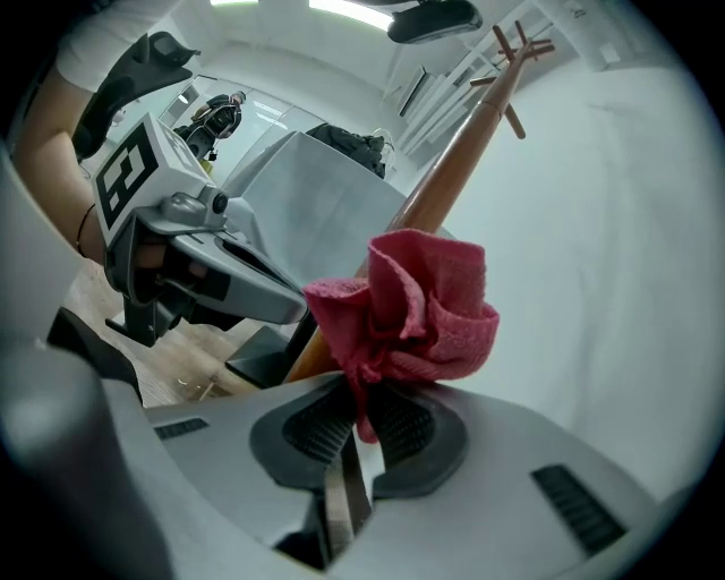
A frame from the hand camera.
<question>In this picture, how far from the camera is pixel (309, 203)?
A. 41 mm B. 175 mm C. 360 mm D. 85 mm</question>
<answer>C.</answer>
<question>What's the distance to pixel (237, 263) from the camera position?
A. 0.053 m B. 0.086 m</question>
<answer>B.</answer>
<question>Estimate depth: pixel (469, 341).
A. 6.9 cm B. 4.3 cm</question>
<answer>A.</answer>
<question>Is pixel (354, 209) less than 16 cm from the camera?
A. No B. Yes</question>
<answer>A.</answer>
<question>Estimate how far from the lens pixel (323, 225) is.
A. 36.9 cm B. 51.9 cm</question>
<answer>A.</answer>
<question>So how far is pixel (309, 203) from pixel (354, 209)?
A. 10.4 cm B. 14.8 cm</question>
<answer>A.</answer>
